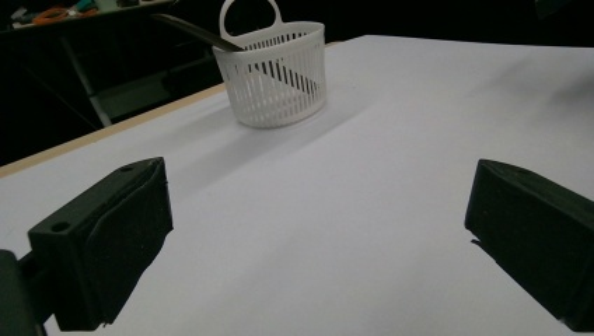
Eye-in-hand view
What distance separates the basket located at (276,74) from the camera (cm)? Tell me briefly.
32.7 centimetres, roughly.
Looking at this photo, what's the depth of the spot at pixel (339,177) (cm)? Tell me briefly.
About 27.6 centimetres from the camera.
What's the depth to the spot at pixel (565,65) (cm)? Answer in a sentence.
The camera is 43.0 centimetres from the spot at pixel (565,65).
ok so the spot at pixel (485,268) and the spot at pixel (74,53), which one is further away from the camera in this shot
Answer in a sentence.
The spot at pixel (74,53) is farther.
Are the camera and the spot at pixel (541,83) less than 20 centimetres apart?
nope
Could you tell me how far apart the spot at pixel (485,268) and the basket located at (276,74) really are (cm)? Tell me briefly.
roughly 25.5 centimetres
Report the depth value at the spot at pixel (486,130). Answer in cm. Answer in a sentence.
The camera is 31.1 centimetres from the spot at pixel (486,130).
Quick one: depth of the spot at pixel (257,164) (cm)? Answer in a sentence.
The camera is 30.9 centimetres from the spot at pixel (257,164).
